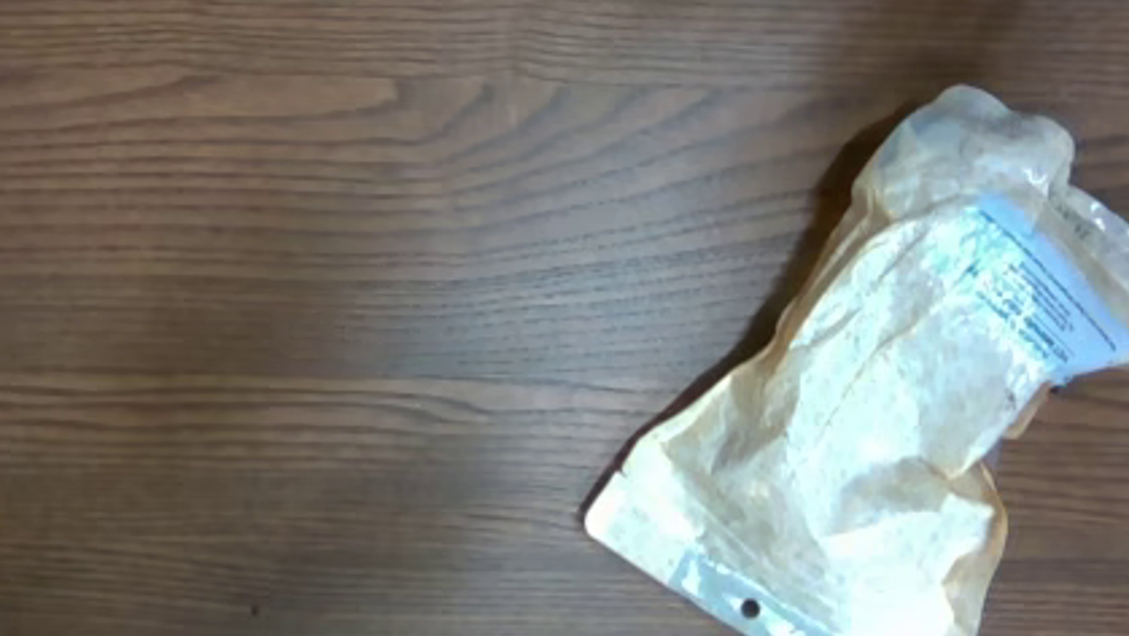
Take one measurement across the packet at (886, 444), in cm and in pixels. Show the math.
Real size ~ 20.9 cm
Endpoints: (723, 618), (1107, 210)
Size in pixels = sqrt((1107 - 723)**2 + (618 - 210)**2) = 560 px
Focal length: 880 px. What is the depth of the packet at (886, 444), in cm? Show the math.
Depth = focal length * real size / size in pixels = 880 * 20.9 / 560 = 32.8 cm
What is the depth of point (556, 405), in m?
0.36
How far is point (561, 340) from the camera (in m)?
0.36
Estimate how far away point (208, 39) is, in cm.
35.4
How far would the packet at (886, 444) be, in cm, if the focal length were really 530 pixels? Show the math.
Depth = focal length * real size / size in pixels = 530 * 20.9 / 560 = 19.8 cm
